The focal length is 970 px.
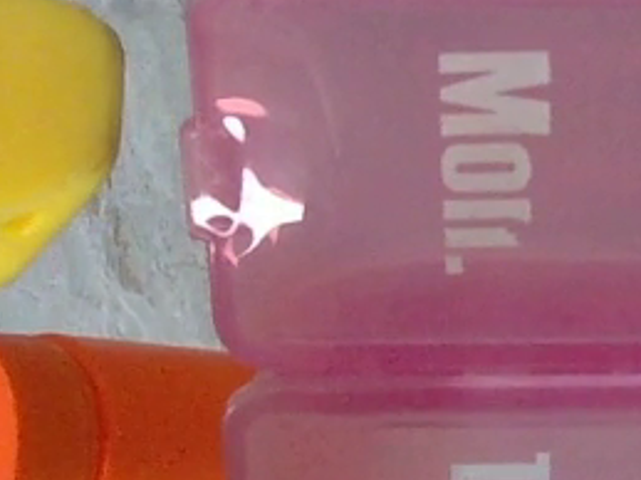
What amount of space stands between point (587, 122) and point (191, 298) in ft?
0.902

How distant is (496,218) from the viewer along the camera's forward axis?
62 millimetres

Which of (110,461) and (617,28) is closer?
(617,28)

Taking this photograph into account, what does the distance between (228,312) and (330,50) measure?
1.9 centimetres

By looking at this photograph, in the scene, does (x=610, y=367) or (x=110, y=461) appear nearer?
(x=610, y=367)

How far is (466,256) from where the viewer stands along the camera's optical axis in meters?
0.063

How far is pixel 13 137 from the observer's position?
94mm

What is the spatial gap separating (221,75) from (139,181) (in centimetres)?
29.5

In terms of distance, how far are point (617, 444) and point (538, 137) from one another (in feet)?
0.072

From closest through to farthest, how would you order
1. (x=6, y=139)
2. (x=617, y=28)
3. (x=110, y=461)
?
(x=617, y=28) < (x=6, y=139) < (x=110, y=461)

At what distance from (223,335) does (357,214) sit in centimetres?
1.3

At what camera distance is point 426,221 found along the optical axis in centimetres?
6.2

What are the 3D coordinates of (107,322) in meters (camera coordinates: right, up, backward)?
(-0.071, -0.028, -0.349)

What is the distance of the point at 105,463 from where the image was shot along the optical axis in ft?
0.670

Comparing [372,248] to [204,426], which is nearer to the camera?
[372,248]

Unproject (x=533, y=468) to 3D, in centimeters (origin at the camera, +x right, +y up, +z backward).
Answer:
(1.5, -1.6, -6.6)

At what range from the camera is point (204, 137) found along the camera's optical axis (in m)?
0.064

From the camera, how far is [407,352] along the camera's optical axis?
0.066 m

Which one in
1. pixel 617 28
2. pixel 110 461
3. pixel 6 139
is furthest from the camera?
pixel 110 461

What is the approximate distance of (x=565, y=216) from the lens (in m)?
0.061

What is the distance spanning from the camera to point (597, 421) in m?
0.064

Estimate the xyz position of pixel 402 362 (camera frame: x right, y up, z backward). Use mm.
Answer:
(6, -8, -66)
